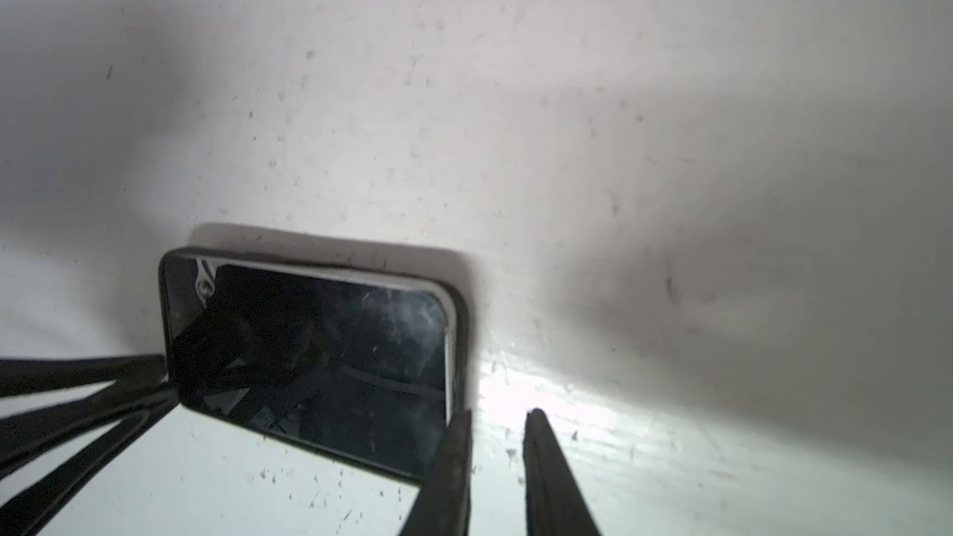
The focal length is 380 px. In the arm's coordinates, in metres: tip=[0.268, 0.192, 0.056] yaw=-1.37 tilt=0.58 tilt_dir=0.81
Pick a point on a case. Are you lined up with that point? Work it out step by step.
Case: at (461, 342)
Where the gripper would land: (536, 363)
Gap right in the picture ~ -0.029 m
Gap up in the picture ~ 0.005 m
Picture right, in the arm's axes = (cos(yaw), sin(yaw)) = (cos(-1.37), sin(-1.37)) = (0.199, -0.980)
Picture up, in the arm's axes = (-sin(yaw), cos(yaw)) = (0.980, 0.199)
Move = gap right * picture right + gap up * picture up = -0.029 * (0.199, -0.980) + 0.005 * (0.980, 0.199) = (-0.001, 0.029) m
Target = tip + move = (0.268, 0.192) + (-0.001, 0.029) = (0.267, 0.221) m
Distance to move = sqrt((-0.001)**2 + 0.029**2) = 0.029 m
Lined up (within 0.02 m)? 0.029 >= 0.02, so no
